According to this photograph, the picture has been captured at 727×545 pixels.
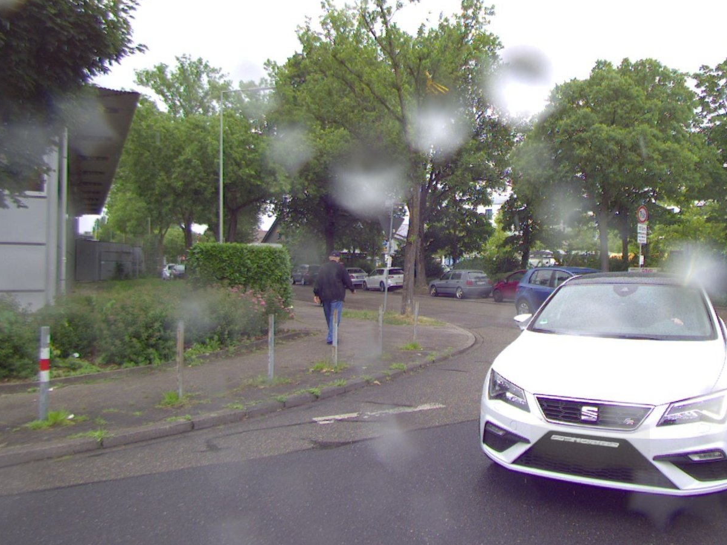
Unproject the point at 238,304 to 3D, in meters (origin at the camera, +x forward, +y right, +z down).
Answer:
(10.62, -2.13, 0.53)

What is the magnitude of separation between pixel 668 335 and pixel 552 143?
16.3 meters

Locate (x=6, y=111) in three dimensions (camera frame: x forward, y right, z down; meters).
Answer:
(8.81, -4.92, -2.15)

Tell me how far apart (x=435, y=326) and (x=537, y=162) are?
8.94 m

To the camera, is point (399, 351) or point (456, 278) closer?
point (399, 351)

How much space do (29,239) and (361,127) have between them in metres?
8.82

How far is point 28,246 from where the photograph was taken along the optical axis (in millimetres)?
14006

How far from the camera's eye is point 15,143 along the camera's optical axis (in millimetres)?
9010

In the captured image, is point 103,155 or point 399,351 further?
point 103,155

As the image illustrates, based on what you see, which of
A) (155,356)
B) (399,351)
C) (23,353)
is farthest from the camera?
(399,351)

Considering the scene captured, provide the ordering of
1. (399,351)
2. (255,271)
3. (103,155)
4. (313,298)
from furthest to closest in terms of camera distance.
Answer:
(103,155), (255,271), (313,298), (399,351)

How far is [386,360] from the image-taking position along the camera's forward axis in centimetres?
893

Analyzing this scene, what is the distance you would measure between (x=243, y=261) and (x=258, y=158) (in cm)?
1558

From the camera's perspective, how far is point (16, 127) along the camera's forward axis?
8.96 metres

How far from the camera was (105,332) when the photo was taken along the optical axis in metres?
8.56

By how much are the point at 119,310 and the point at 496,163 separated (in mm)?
26190

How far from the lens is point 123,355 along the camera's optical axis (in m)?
8.58

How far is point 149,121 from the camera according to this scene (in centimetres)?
2887

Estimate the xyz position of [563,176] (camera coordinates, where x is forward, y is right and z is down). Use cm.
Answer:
(1921, 668, -309)

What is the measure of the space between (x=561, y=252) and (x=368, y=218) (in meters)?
21.3

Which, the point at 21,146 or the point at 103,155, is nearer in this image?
the point at 21,146

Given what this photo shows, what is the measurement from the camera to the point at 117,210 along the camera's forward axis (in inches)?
2416

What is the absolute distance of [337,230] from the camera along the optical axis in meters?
48.8
